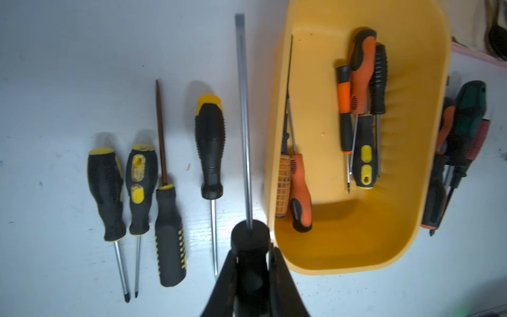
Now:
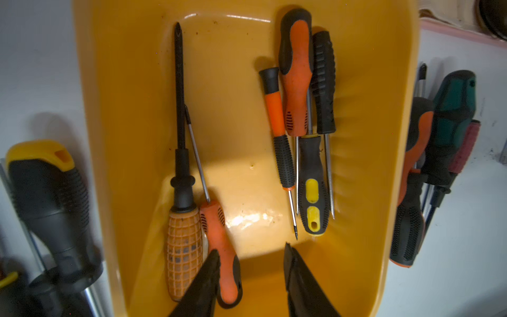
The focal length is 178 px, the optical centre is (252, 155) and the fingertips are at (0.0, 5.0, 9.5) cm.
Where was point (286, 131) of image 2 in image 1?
[350, 110]
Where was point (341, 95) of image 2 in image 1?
[390, 89]
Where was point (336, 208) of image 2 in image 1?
[382, 170]
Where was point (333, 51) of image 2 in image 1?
[387, 58]
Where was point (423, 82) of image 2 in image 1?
[447, 87]
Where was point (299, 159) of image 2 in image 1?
[357, 132]
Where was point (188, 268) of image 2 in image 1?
[284, 193]
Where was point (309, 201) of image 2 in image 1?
[364, 161]
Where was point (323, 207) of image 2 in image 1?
[374, 166]
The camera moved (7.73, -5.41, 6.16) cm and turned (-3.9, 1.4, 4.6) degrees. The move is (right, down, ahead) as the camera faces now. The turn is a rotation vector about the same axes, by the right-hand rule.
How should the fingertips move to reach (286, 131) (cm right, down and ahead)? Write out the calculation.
Same point in image 1: (350, 110)
Lens distortion: small
With the camera's turn undone = (350, 110) rotated by (3.9, -1.4, -4.6) degrees = (342, 90)
Parallax in x = 342 - 286 = 56 px
Pixels from centre = 342 - 252 = 90 px
Depth = (focal length * move right - pixels from centre * move ahead) / parallax = (178 * 7.73 - 90 * 6.16) / 56 = (1375.94 - 554.4) / 56 = 821.54 / 56 = 14.7 cm
Right of the camera = (x - centre x) * depth / focal length = (286 - 252) * 14.7 / 178 = 2.8 cm
Down from the camera = (y - centre y) * depth / focal length = (131 - 155) * 14.7 / 178 = -2.0 cm
Offset = (right, down, depth) - fingertips = (2.8, -2.0, 14.7) - (0.0, 5.0, 9.5) = (2.8, -7.0, 5.2) cm
Would the fingertips close on that exact spot? no
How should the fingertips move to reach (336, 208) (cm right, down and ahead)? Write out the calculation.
Same point in image 1: (382, 170)
Lens distortion: small
With the camera's turn undone = (382, 170) rotated by (3.9, -1.4, -4.6) degrees = (376, 148)
Parallax in y = 148 - 208 = -60 px
Pixels from centre = 148 - 155 = -7 px
Depth = (focal length * move down - pixels from centre * move ahead) / parallax = (178 * (-5.41) - (-7) * 6.16) / (-60) = (-962.98 - (-43.12)) / (-60) = -919.86 / (-60) = 15.3 cm
Right of the camera ≈ 7.3 cm
Down from the camera ≈ 4.3 cm
Offset = (right, down, depth) - fingertips = (7.3, 4.3, 15.3) - (0.0, 5.0, 9.5) = (7.3, -0.7, 5.8) cm
Would the fingertips close on that exact spot? no
